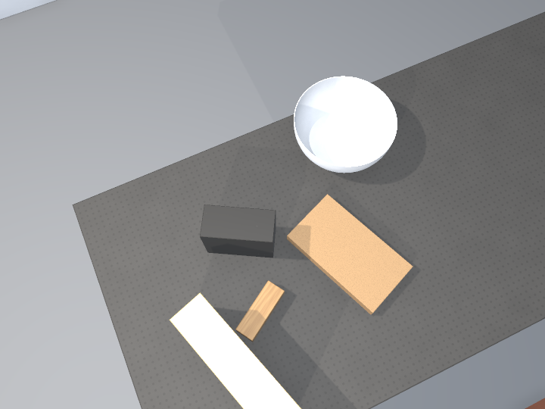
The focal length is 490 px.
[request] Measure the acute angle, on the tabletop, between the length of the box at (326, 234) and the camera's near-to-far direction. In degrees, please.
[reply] 46°.
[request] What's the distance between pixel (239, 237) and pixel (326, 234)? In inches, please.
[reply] 6.4 inches.
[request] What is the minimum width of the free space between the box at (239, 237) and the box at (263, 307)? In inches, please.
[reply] 1.8 inches.
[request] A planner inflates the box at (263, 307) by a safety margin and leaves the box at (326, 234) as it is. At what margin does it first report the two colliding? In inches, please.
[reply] 2.8 inches.
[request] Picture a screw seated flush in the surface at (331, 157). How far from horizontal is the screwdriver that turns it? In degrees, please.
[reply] 90°.
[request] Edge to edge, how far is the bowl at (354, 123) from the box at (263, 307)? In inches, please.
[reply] 8.4 inches.
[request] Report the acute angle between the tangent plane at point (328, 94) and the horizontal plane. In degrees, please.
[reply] 66°.
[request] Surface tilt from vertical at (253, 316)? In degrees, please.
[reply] 90°.
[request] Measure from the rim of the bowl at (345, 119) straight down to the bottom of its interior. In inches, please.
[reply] 2.8 inches.
